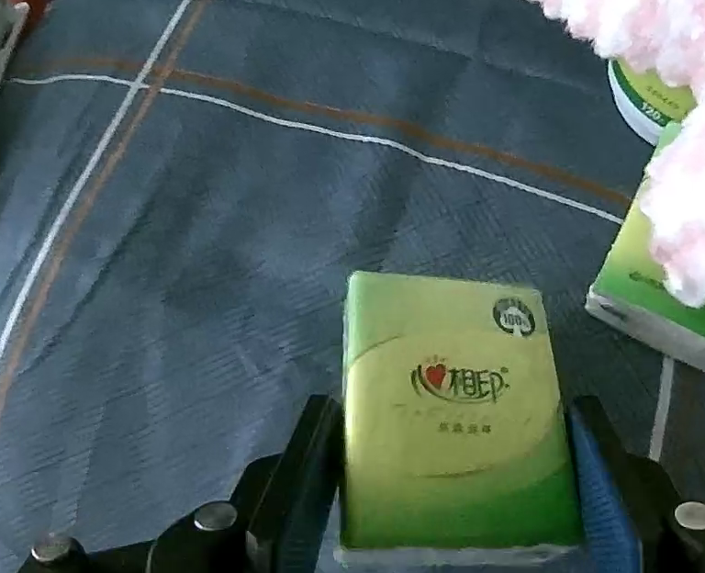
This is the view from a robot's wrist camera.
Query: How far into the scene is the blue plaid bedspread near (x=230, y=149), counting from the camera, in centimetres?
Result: 18.1
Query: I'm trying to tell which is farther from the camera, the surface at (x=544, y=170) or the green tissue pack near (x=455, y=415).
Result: surface at (x=544, y=170)
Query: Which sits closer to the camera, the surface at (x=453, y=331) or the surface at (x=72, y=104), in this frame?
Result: surface at (x=453, y=331)
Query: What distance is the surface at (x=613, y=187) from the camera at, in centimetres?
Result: 15.6
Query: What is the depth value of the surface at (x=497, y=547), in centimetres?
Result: 9.4
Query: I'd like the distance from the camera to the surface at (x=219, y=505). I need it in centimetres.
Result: 8.5
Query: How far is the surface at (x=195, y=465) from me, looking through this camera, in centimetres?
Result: 14.6
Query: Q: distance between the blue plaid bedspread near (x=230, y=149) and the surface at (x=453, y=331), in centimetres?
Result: 10.7
